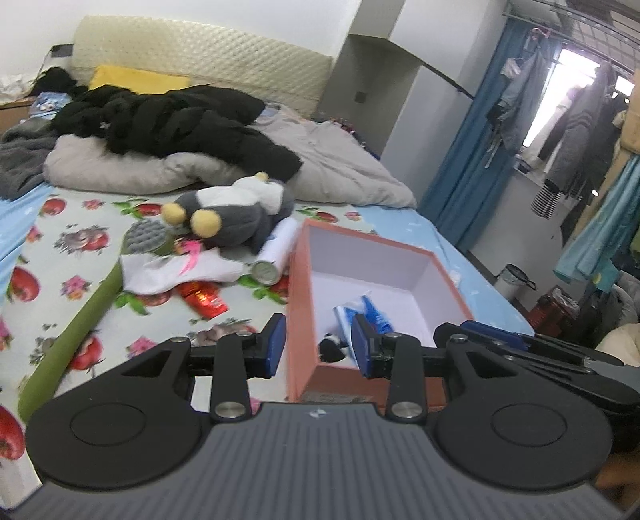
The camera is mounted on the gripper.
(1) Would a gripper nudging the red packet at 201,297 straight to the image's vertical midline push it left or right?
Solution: Right
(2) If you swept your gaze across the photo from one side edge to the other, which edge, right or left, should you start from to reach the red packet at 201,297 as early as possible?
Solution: Left
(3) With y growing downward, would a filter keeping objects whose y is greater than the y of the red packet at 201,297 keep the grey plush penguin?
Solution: No
